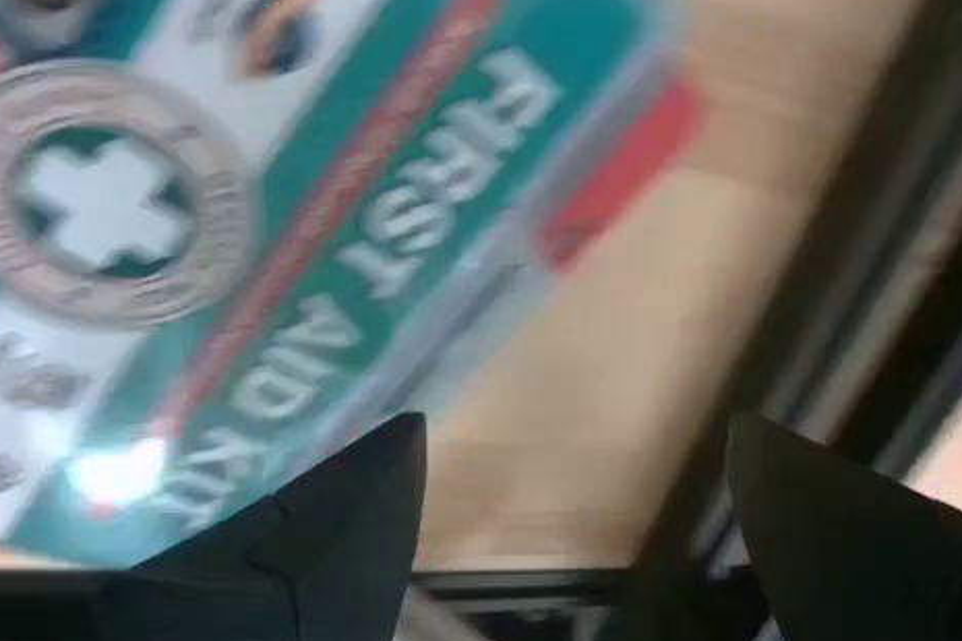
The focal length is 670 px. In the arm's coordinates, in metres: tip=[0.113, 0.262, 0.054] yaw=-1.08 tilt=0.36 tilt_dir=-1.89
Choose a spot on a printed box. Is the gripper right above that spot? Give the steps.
Printed box: pixel (532, 253)
Going straight down, the gripper lands at: (487, 238)
Gap right in the picture ≈ 0.011 m
Gap up in the picture ≈ -0.006 m
Picture right, in the arm's axes = (cos(yaw), sin(yaw)) = (cos(-1.08), sin(-1.08)) = (0.471, -0.882)
Picture up, in the arm's axes = (-sin(yaw), cos(yaw)) = (0.882, 0.471)
Move = gap right × picture right + gap up × picture up = 0.011 × (0.471, -0.882) + (-0.006) × (0.882, 0.471) = (0.000, -0.013) m
Goal = tip + move = (0.113, 0.262) + (0.000, -0.013) = (0.113, 0.249) m
Distance to move = √(0.000² + (-0.013)²) = 0.013 m
Lined up (within 0.02 m)? 0.013 < 0.02, so yes
